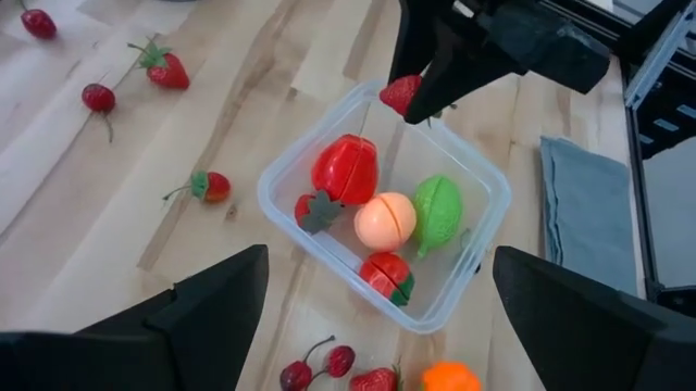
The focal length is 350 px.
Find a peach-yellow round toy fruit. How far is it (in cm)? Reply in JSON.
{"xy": [385, 217], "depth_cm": 28.2}
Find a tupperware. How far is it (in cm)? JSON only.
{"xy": [421, 151], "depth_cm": 38.7}
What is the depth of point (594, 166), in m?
0.430
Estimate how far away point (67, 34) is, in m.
0.330
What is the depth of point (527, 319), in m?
0.089
